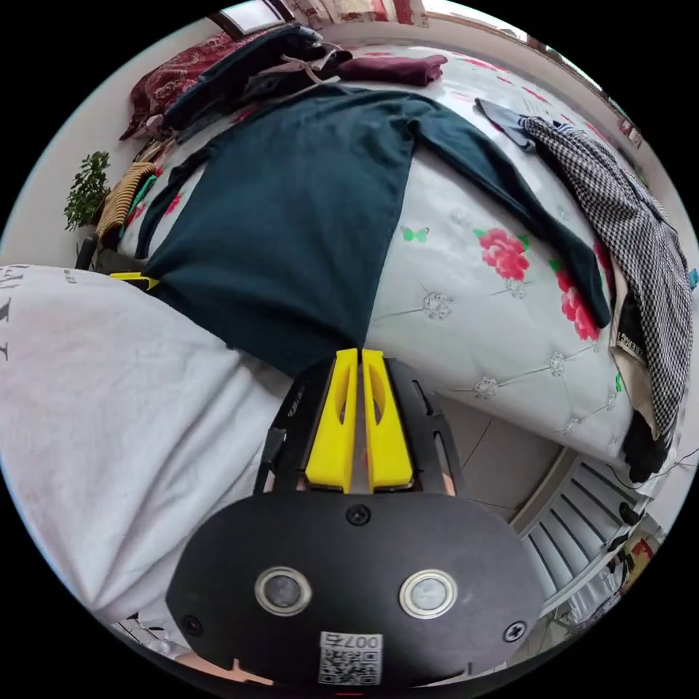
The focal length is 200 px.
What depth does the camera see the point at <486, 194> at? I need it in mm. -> 215 millimetres.
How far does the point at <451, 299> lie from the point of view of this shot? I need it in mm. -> 225 millimetres.
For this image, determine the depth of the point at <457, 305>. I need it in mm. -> 224 millimetres.
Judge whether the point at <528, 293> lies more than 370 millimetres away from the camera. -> No.
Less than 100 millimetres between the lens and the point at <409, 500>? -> Yes.
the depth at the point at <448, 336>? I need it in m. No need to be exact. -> 0.23 metres.
